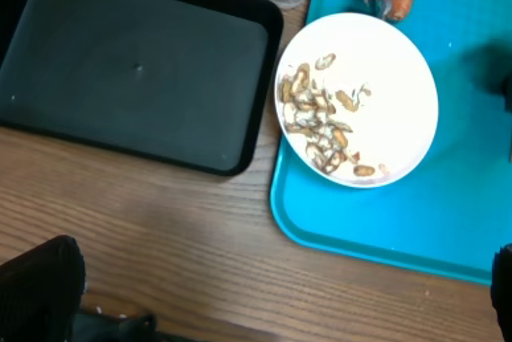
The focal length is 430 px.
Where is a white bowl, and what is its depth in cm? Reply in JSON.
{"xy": [381, 61], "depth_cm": 47.7}
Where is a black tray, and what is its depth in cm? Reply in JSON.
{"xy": [122, 55], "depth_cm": 44.1}
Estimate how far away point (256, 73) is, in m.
0.464
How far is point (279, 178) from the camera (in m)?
0.437
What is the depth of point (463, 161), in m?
0.487
